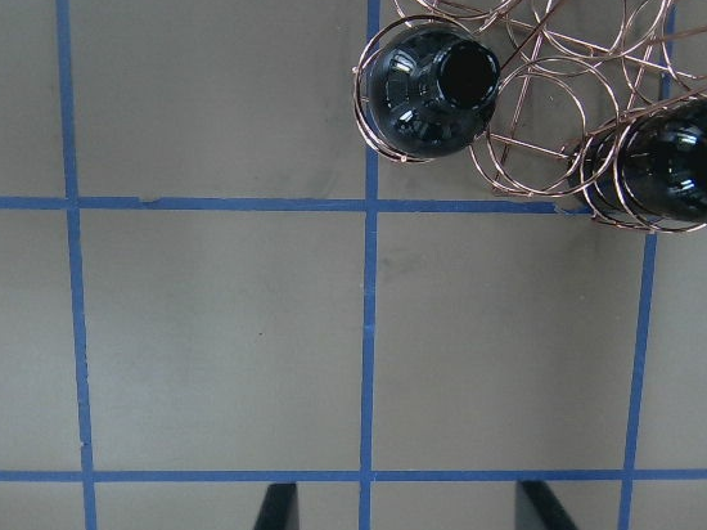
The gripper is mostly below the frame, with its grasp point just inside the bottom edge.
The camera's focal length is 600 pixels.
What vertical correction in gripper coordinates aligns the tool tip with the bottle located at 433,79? 0.133 m up
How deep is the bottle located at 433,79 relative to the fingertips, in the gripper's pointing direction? 0.095 m
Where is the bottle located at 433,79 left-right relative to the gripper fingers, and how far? 0.017 m right
